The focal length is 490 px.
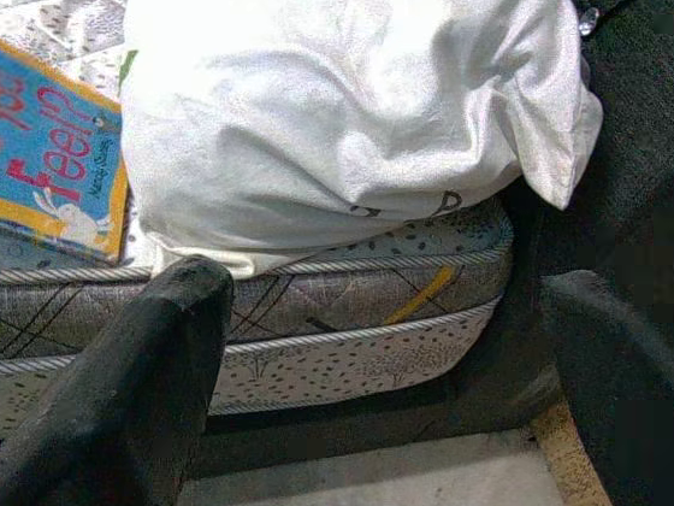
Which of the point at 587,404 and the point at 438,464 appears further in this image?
the point at 438,464

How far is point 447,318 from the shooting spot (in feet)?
1.403

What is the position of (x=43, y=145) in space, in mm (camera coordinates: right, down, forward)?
(-206, -76, 351)

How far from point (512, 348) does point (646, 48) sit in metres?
0.292

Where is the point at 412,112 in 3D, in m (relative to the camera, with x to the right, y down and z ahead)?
(0.042, -0.079, 0.278)

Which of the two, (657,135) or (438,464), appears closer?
(657,135)

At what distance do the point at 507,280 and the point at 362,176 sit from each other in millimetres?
202

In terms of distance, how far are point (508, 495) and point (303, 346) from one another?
1.693ft

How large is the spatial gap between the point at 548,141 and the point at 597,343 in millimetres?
234

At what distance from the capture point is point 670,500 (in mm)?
64

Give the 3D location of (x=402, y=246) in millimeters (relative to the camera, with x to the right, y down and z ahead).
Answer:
(51, -5, 382)

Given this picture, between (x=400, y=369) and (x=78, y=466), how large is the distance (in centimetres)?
45.3

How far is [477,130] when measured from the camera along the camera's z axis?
0.282 metres

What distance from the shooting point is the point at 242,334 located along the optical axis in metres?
0.371

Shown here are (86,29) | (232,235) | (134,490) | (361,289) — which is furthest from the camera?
(86,29)

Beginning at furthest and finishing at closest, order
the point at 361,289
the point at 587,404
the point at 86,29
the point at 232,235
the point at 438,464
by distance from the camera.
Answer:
the point at 438,464, the point at 86,29, the point at 361,289, the point at 232,235, the point at 587,404

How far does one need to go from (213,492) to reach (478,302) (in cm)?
45.9

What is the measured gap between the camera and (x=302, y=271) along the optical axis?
352 mm

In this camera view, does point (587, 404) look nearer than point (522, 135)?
Yes

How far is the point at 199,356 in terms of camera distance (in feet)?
0.267

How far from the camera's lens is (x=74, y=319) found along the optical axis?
0.336 metres

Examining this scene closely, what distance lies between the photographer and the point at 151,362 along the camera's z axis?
0.064 meters

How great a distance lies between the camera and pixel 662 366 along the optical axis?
0.065m
